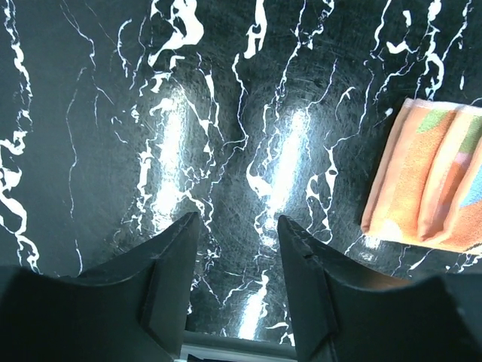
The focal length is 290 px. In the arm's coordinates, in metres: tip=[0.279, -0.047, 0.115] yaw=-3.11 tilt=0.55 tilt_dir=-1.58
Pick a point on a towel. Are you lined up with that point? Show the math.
Towel: pixel (424, 203)
Going straight down, the gripper lands at: (236, 167)
Offset right in the image ≈ 0.166 m
Offset up in the image ≈ -0.029 m
Image right, in the arm's axes = (cos(yaw), sin(yaw)) = (cos(-3.11), sin(-3.11)) = (-1.000, -0.032)
Image up, in the arm's axes = (-sin(yaw), cos(yaw)) = (0.032, -1.000)
Move = offset right * image right + offset up * image up = 0.166 * (-1.000, -0.032) + (-0.029) * (0.032, -1.000) = (-0.167, 0.024) m
Goal = tip + move = (0.279, -0.047) + (-0.167, 0.024) = (0.112, -0.023) m
Length of the move = sqrt((-0.167)^2 + 0.024^2) = 0.169 m
Lined up (within 0.02 m)? 0.169 >= 0.02, so no
